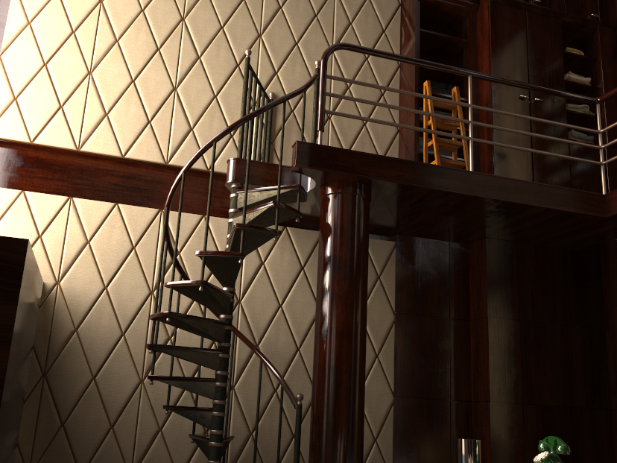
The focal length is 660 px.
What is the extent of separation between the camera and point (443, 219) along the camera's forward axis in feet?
15.4

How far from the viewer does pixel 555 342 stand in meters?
5.06

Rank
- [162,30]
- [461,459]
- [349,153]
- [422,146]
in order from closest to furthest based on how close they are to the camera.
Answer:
[461,459] < [349,153] < [162,30] < [422,146]

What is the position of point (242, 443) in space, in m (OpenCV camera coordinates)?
(-0.44, 1.41, 4.39)

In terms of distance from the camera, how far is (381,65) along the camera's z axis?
215 inches

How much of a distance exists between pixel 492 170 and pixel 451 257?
2.45 ft

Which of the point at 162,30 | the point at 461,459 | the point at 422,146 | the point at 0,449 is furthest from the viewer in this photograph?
the point at 422,146

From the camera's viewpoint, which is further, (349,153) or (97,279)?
(97,279)

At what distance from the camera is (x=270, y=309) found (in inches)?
184

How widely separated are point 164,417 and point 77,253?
3.99 ft

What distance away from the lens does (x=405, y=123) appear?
208 inches

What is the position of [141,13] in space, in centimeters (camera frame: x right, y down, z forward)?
(-124, -163, 490)

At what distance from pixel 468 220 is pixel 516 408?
55.9 inches

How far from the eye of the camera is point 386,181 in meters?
4.01

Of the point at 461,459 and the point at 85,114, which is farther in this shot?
the point at 85,114

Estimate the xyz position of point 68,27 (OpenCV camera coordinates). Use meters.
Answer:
(-1.72, -1.46, 4.69)

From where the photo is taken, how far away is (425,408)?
4.86 meters

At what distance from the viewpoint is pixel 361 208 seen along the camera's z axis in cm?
403

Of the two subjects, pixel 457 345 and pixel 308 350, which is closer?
pixel 308 350

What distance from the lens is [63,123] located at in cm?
452

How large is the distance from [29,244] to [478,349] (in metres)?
3.30

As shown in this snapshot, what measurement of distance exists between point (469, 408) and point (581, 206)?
1.70 meters

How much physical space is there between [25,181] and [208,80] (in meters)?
1.50
